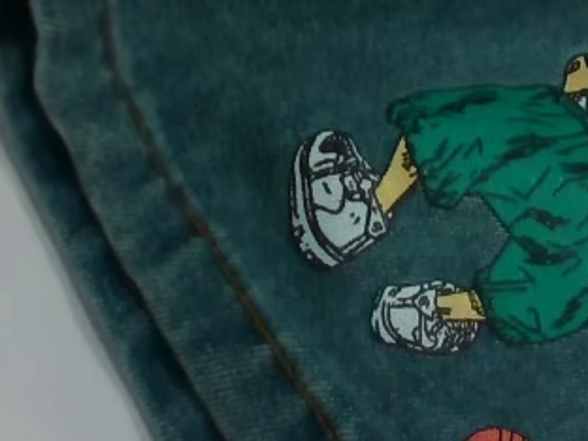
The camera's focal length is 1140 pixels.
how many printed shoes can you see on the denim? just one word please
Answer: two
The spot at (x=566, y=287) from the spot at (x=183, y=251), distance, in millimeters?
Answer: roughly 88 mm
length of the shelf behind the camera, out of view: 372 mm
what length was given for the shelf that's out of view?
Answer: 372 mm
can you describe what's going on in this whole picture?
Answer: it's a close-up of some dark blue-green denim with a stitched seam running down the left side. a cartoon figure is printed on it, but only the lower part shows, with baggy green shorts, yellow legs and pale shoes. there's a plain light grey surface in the bottom left corner and a bit of something orange-red at the bottom edge.
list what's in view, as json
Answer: ["denim fabric", "stitched seam", "printed green shorts", "printed yellow legs", "printed pale shoes", "partial orange-red print", "light grey surface"]
